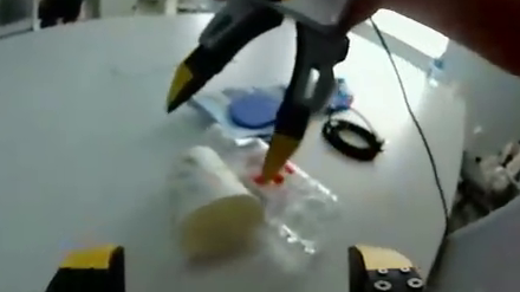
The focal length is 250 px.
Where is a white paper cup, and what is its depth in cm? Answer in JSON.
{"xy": [218, 214], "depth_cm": 17.9}
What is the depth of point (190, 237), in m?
0.183
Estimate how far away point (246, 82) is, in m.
0.505
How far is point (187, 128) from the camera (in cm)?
34.4
